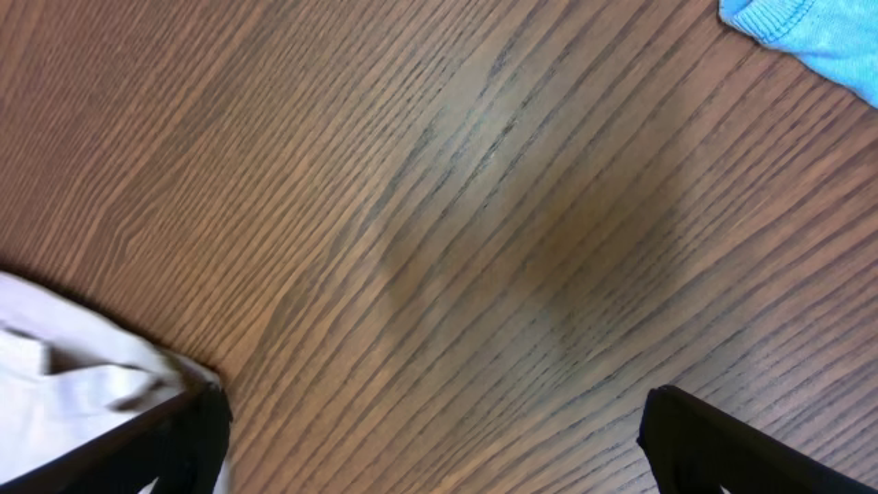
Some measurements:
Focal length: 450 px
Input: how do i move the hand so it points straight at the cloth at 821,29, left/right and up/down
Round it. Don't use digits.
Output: Right: thirteen centimetres, then up: eight centimetres
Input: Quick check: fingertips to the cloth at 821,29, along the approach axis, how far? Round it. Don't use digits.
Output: Ten centimetres
